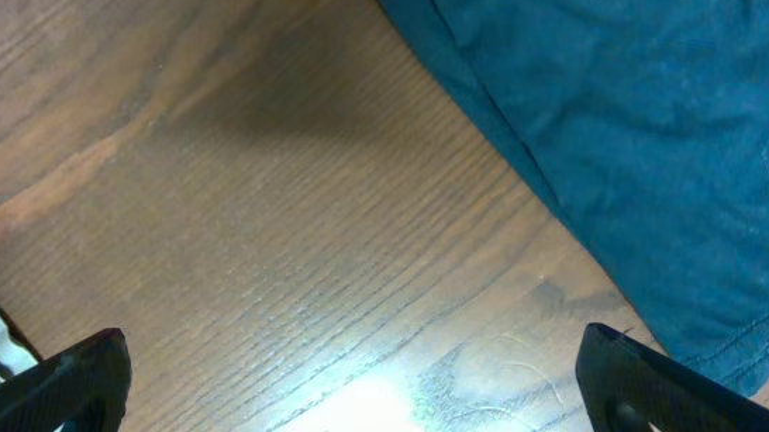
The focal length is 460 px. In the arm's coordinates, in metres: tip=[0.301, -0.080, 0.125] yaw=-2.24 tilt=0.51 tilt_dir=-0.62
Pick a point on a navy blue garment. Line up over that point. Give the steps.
Navy blue garment: at (635, 89)
Spot straight below the gripper: (358, 289)
Error right in the picture ≈ 0.139 m
Error up in the picture ≈ 0.101 m
Picture right, in the arm's axes = (cos(yaw), sin(yaw)) = (cos(-2.24), sin(-2.24)) = (-0.620, -0.784)
Picture up, in the arm's axes = (-sin(yaw), cos(yaw)) = (0.784, -0.620)
Move = error right × picture right + error up × picture up = 0.139 × (-0.620, -0.784) + 0.101 × (0.784, -0.620) = (-0.007, -0.172) m
Goal = tip + move = (0.301, -0.080) + (-0.007, -0.172) = (0.294, -0.252) m
Length of the move = √((-0.007)² + (-0.172)²) = 0.172 m
Lined up to begin with (within 0.02 m)? 0.172 ≥ 0.02, so no
